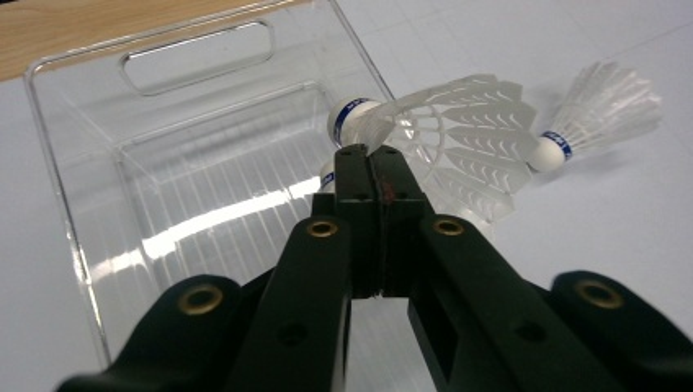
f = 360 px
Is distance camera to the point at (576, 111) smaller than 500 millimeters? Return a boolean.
True
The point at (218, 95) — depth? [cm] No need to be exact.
Around 26 centimeters.
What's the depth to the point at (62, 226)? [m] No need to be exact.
0.21 meters from the camera.
